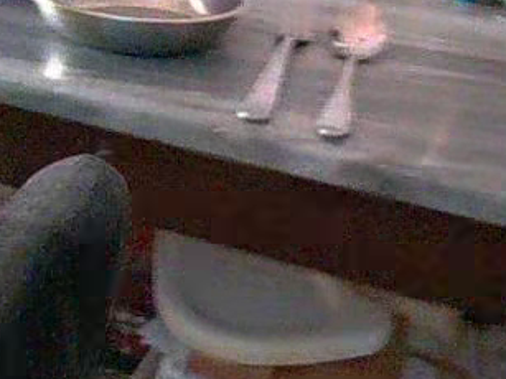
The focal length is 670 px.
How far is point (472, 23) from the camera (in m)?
0.623
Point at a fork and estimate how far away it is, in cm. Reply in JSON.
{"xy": [269, 76], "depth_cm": 41.4}
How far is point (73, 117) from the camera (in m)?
0.356
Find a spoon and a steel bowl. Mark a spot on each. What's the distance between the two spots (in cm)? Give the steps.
Spoon: at (338, 104), depth ≈ 38.8 cm
Steel bowl: at (134, 2), depth ≈ 47.5 cm
Offset in the image plane ≈ 16.0 cm
Depth offset = 47.5 − 38.8 = 8.7 cm
Distance = √(offset in the image plane² + depth offset²) = √(16.0² + 8.7²) = 18.2 cm
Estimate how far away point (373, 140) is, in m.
0.362
